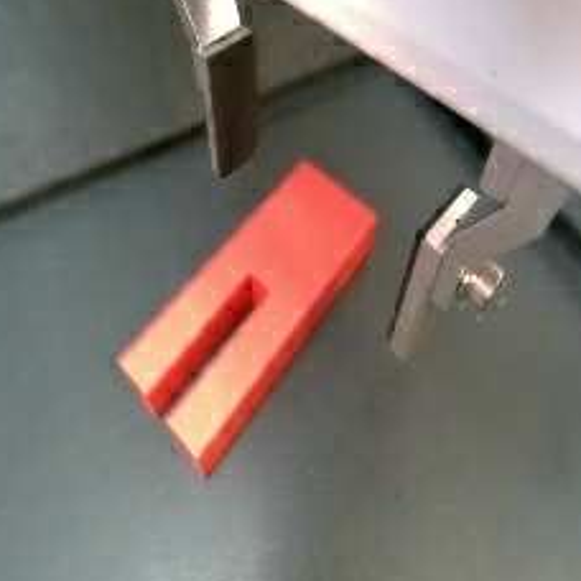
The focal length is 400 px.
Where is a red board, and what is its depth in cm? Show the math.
Position in the image: (263, 291)
Edge pixels: (198, 272), (294, 347)
Size in the image = √((294 − 198)² + (347 − 272)²) = 122 px
Physical size ≈ 4.2 cm
Distance from the camera = focal length × physical size / size in the image = 400 × 4.2 / 122 = 13.8 cm
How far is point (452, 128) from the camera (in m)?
0.211
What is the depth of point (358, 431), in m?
0.140
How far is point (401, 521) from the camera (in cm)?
12.8
